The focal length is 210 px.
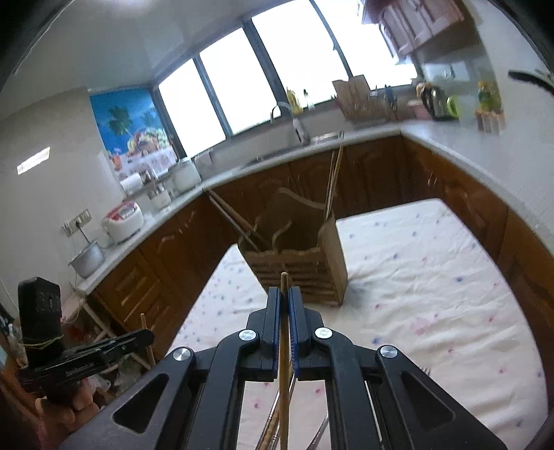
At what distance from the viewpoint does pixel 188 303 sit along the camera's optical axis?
4.126 ft

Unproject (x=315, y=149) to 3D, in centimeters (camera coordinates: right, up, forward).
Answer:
(20.5, 51.8, 117.0)

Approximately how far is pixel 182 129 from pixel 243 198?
4.608 ft

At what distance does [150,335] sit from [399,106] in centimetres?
175.4

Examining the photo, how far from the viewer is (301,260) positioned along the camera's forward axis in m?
0.304

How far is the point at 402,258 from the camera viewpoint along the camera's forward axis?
1.155 ft

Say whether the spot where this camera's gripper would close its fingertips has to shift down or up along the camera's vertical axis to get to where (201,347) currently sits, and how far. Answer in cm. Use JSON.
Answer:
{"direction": "down", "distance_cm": 17.5}

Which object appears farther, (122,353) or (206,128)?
(206,128)

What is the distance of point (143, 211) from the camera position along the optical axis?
1452 mm

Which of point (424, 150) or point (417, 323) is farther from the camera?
point (424, 150)

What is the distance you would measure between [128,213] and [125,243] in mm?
187

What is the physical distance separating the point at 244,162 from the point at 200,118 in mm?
774

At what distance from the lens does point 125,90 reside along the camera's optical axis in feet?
4.628

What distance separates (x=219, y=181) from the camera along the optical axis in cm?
146.9

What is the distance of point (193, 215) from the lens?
1432 mm

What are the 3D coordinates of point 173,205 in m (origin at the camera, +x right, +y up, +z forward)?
(-0.789, 0.236, 1.421)

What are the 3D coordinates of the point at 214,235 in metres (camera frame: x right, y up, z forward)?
(-0.520, 0.012, 1.615)

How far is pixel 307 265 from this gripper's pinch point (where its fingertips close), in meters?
0.180

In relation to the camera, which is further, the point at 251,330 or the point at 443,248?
the point at 443,248

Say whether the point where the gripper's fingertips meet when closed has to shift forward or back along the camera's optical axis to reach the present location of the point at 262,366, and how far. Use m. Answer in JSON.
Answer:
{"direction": "back", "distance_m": 0.062}

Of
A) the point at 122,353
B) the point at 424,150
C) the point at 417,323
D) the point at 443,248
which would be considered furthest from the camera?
the point at 424,150

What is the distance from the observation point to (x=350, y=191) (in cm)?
125.6

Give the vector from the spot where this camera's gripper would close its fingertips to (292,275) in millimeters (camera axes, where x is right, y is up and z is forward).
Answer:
(17, -24, 203)

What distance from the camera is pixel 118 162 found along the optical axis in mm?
1439

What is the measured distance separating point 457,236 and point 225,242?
162.8 centimetres

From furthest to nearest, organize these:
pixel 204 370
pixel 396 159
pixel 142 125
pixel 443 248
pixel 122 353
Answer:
pixel 142 125, pixel 396 159, pixel 443 248, pixel 122 353, pixel 204 370

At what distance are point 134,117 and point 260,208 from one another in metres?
1.754
